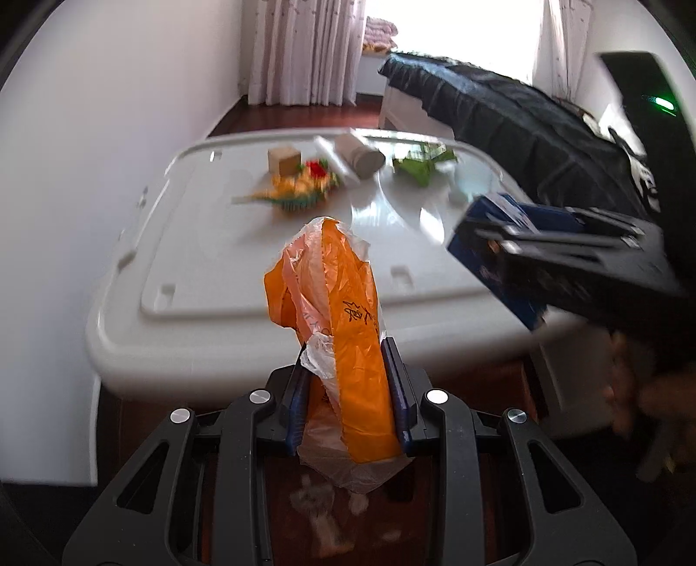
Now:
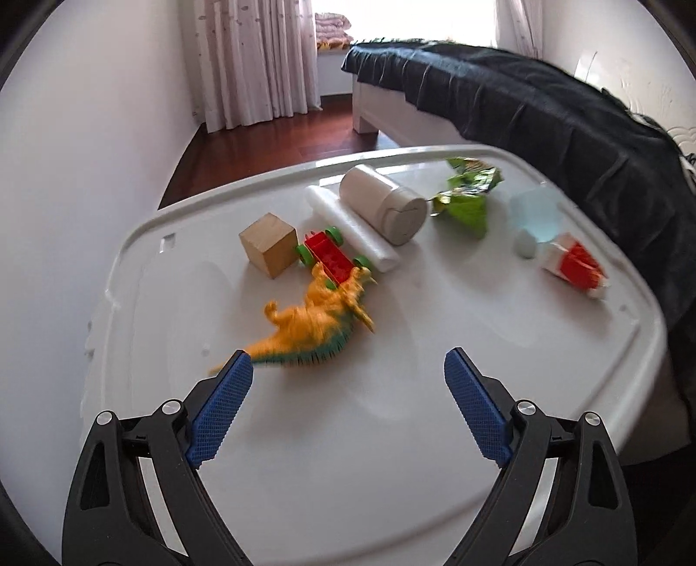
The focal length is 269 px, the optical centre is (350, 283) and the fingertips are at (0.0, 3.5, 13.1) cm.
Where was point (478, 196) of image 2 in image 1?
[424, 161]
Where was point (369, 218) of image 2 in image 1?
[346, 157]
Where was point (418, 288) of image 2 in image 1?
[365, 196]
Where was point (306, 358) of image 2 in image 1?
[286, 204]
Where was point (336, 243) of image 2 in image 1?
[323, 167]
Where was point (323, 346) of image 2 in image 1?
[297, 200]
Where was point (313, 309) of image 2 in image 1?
[298, 184]
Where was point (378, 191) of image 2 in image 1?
[354, 143]
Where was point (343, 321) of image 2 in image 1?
[313, 195]
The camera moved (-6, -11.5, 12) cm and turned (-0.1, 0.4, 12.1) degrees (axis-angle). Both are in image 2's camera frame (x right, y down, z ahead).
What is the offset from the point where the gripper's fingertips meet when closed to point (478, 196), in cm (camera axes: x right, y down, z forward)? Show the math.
Same point in image 1: (424, 161)
Lens distortion: too large to triangulate
Depth ~ 22.9 cm
Right of the camera ~ 12.4 cm
Down from the camera ~ -8.4 cm
Offset = (right, down, depth) - fingertips = (12.4, -8.4, 22.9) - (0.0, 3.5, 13.1) = (12.4, -11.9, 9.8) cm
Would the fingertips close on that exact spot? no
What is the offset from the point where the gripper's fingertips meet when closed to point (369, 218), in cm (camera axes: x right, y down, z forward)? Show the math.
Same point in image 1: (346, 157)
Lens distortion: too large to triangulate
Depth ~ 23.0 cm
Right of the camera = (x - centre x) * depth / focal length = (369 - 350) * 23.0 / 269 = 1.6 cm
Down from the camera = (y - centre y) * depth / focal length = (218 - 283) * 23.0 / 269 = -5.6 cm
Offset = (right, down, depth) - fingertips = (1.6, -5.6, 23.0) - (0.0, 3.5, 13.1) = (1.6, -9.1, 9.9) cm
Would the fingertips close on that exact spot? no
